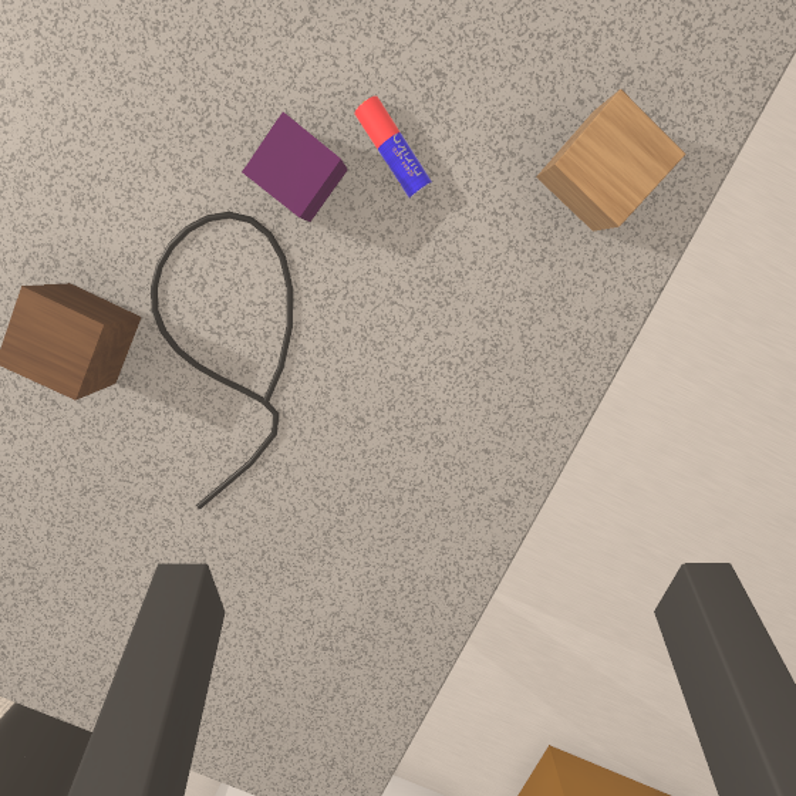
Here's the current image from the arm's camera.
* **the block at pixel [294, 168] left or right of hand:** left
* **the cube at pixel [610, 164] lateral position vs fingertips:** right: 9.0 centimeters
* **the point at [51, 380] lateral position vs fingertips:** left: 18.1 centimeters
* **the cube at pixel [67, 339] left-right relation to gripper:** left
* **the battery distance (gripper tips):** 24.7 centimeters
* **the point at [506, 384] offset from gripper (L/R):** right: 5.5 centimeters
